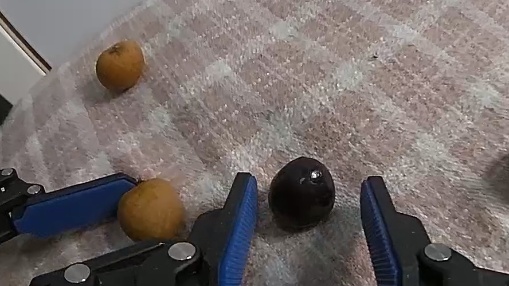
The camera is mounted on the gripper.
width of the dark fruit at 301,195 in scene:
1 inch
lens-to-dark fruit at 301,195 distance:
5 inches
